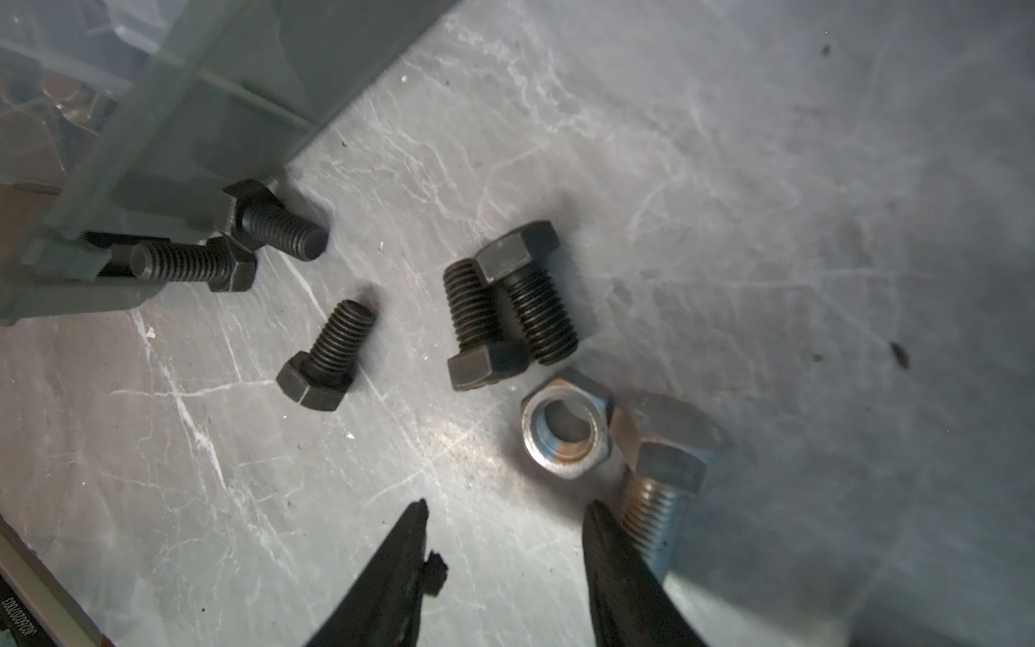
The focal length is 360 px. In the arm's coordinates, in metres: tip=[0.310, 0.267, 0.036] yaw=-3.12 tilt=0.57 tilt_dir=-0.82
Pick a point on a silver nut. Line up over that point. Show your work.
Silver nut: pixel (565, 432)
Where the gripper would land: (529, 480)
Gap right in the picture ≈ 0.011 m
Gap up in the picture ≈ 0.017 m
Picture right, in the arm's axes = (cos(yaw), sin(yaw)) = (cos(-3.12), sin(-3.12)) = (-1.000, -0.022)
Picture up, in the arm's axes = (-sin(yaw), cos(yaw)) = (0.022, -1.000)
Move = gap right * picture right + gap up * picture up = 0.011 * (-1.000, -0.022) + 0.017 * (0.022, -1.000) = (-0.011, -0.017) m
New position = tip + move = (0.310, 0.267) + (-0.011, -0.017) = (0.299, 0.250) m
Length of the move = sqrt((-0.011)^2 + (-0.017)^2) = 0.02025 m
Lined up before moving (within 0.02 m)? 0.02025 >= 0.02, so no
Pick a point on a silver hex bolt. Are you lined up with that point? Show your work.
Silver hex bolt: pixel (661, 465)
Where the gripper would land: (529, 480)
Gap right in the picture ≈ 0.037 m
Gap up in the picture ≈ 0.021 m
Picture right, in the arm's axes = (cos(yaw), sin(yaw)) = (cos(-3.12), sin(-3.12)) = (-1.000, -0.022)
Picture up, in the arm's axes = (-sin(yaw), cos(yaw)) = (0.022, -1.000)
Move = gap right * picture right + gap up * picture up = 0.037 * (-1.000, -0.022) + 0.021 * (0.022, -1.000) = (-0.037, -0.022) m
New position = tip + move = (0.310, 0.267) + (-0.037, -0.022) = (0.273, 0.245) m
Length of the move = sqrt((-0.037)^2 + (-0.022)^2) = 0.043 m
Lined up (within 0.02 m)? 0.043 >= 0.02, so no
